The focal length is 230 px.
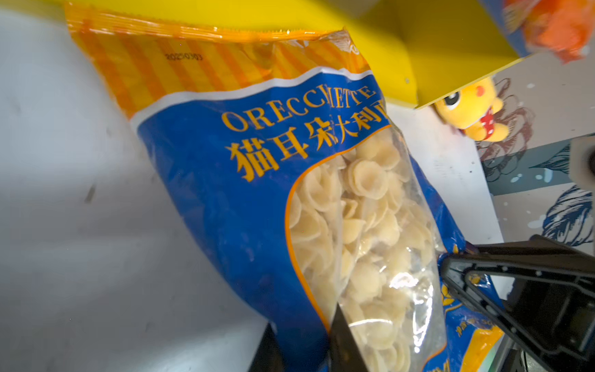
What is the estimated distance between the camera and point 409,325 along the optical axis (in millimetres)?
122

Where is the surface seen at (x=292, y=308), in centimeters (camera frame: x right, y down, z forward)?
(-0.2, 3.7, 7.7)

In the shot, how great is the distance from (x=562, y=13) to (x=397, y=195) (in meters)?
0.14

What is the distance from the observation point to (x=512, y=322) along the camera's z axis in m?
0.14

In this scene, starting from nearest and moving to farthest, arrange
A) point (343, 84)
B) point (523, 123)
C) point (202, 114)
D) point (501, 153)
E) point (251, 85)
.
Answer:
point (202, 114)
point (251, 85)
point (343, 84)
point (523, 123)
point (501, 153)

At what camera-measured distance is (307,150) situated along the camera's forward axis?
0.11m

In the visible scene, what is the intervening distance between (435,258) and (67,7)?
0.23m

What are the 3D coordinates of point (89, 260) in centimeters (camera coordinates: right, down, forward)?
(-9.5, 3.2, 11.1)

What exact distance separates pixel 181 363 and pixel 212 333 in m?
0.02

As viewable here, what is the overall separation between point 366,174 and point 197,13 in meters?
0.15

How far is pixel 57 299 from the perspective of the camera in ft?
0.34

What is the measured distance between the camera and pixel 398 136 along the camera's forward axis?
0.15m

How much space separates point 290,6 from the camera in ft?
0.69

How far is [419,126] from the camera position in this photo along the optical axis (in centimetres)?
36.1

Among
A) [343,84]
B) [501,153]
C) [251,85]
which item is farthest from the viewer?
[501,153]

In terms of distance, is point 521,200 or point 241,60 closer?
point 241,60

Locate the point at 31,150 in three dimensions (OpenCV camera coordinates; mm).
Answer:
(-117, -15, 105)

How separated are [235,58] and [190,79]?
0.119 feet

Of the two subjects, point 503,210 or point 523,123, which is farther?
point 503,210

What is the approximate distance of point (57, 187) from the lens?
0.11m

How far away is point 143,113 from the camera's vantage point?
3.99 inches

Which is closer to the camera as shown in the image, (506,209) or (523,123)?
(523,123)

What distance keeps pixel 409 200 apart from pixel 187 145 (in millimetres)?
124
